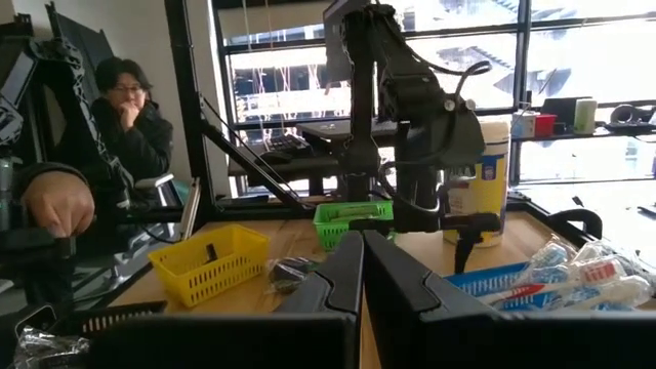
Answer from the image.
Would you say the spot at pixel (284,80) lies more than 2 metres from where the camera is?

Yes

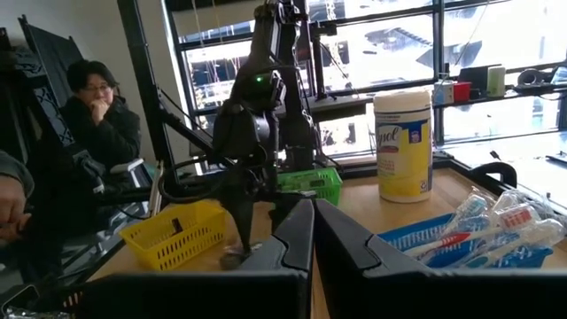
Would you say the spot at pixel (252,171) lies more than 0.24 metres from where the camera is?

Yes

